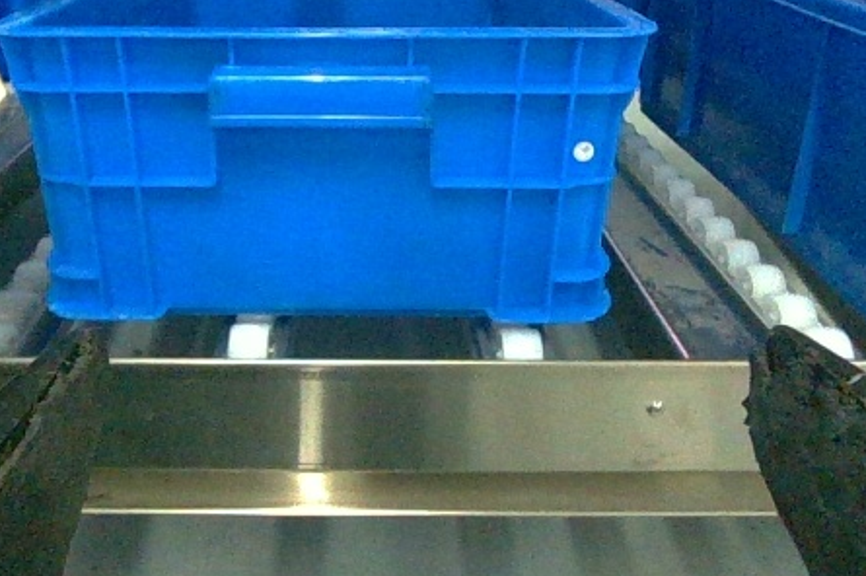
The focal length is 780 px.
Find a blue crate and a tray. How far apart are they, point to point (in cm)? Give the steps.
Blue crate: at (327, 148), depth ≈ 38.6 cm
Tray: at (327, 226), depth ≈ 40.7 cm
Offset across the image ≈ 3.9 cm
Depth offset = 40.7 - 38.6 = 2.1 cm
Total distance = sqrt(offset across the image^2 + depth offset^2) = sqrt(3.9^2 + 2.1^2) = 4.4 cm
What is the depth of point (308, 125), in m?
0.37
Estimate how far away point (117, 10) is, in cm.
53.3
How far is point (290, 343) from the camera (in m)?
0.44
